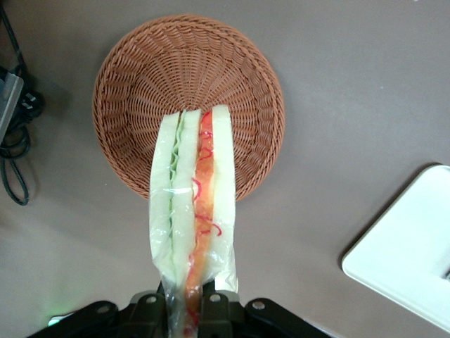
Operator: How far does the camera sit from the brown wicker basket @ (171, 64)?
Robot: Roughly 421 mm.
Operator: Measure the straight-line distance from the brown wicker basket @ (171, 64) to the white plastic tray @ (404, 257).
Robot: approx 550 mm
